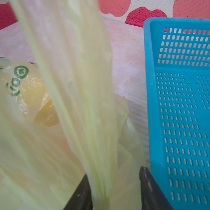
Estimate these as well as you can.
Is point (x=193, y=114) located more distant from the camera compared to point (x=187, y=74)? Return a boolean.
false
What depth does the camera see point (x=206, y=137) at? Use a full sentence.
Along the camera's viewing axis, point (x=206, y=137) is 22.8 centimeters out.
Please verify whether the lens is less than 50 centimeters from point (x=131, y=101). Return a boolean.
true
I wonder if point (x=161, y=7) is further away from the camera than point (x=110, y=21). Return a boolean.
false
How far away does point (x=175, y=156) sit from the point where this was shot? Use a full sentence.
The distance from the camera to point (x=175, y=156) is 21.3 centimeters.
